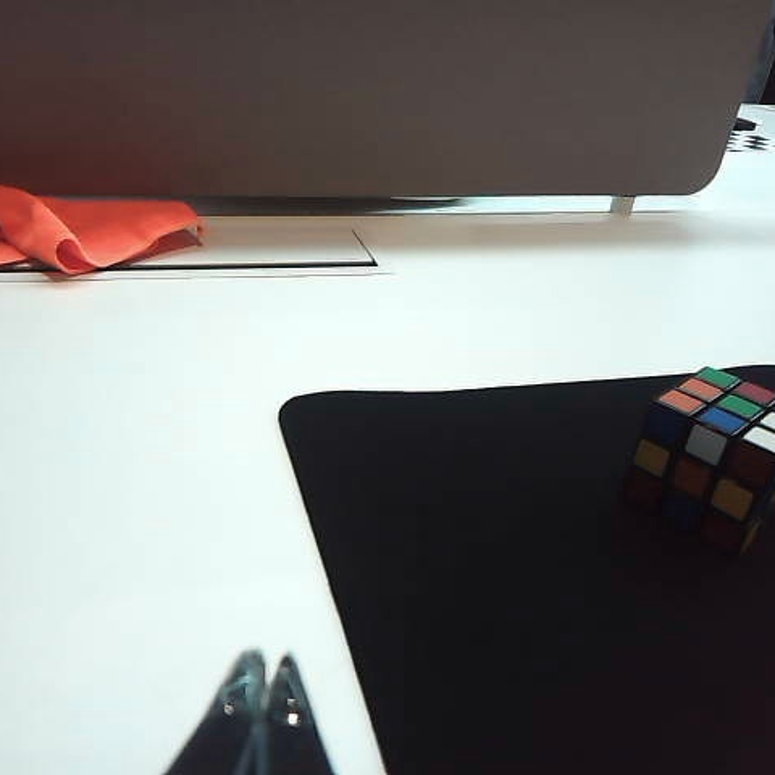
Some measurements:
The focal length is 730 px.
Input: Where does the cube at (722, 444) sit laterally compared with the fingertips? Answer in cm.
Output: 17.5 cm right
Input: Please estimate how far the cube at (722, 444) lies ahead of the gripper tips along its pointing axis. Answer in cm.
Output: 20.8 cm
